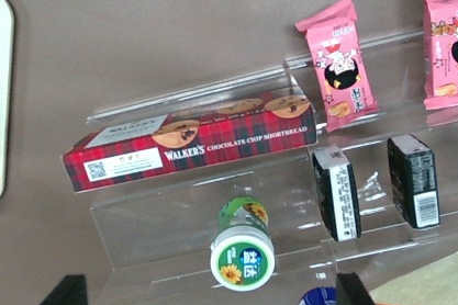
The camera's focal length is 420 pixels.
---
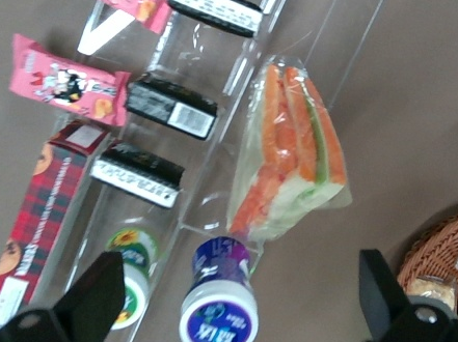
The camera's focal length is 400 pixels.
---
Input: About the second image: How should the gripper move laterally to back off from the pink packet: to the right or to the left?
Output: right
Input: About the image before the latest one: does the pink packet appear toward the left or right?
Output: right
